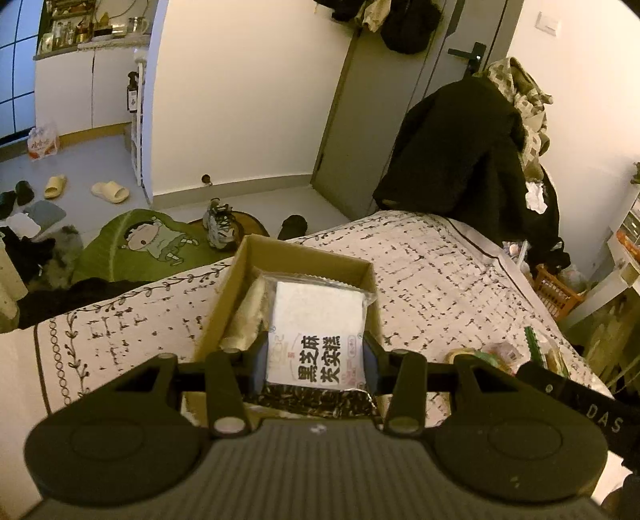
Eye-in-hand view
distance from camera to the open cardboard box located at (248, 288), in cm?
The open cardboard box located at (248, 288) sits about 35.8 cm away.
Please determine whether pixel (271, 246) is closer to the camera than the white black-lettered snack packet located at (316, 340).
No
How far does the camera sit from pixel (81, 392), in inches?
Roughly 8.9 in.
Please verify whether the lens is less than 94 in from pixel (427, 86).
Yes
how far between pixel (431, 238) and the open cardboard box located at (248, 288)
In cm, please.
It comes to 41.8 cm.
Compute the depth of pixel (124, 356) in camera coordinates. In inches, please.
Approximately 11.0 in.
